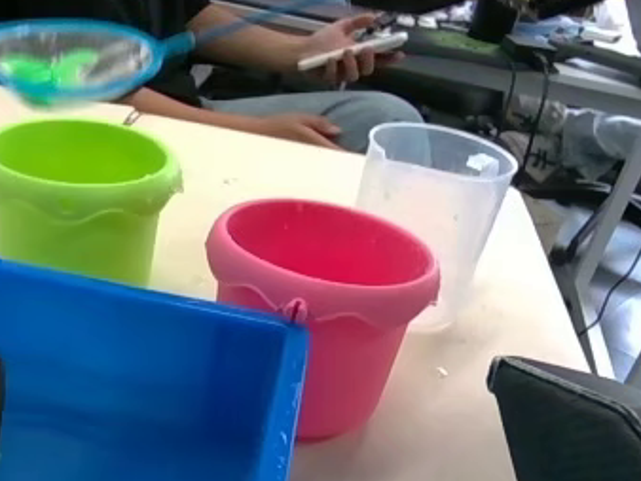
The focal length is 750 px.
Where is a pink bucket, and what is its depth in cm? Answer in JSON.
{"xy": [349, 292], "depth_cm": 30.7}
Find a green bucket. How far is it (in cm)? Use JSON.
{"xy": [74, 192], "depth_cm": 35.8}
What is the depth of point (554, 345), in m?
0.477
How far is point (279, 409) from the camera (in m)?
0.258
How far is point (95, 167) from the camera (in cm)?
44.5
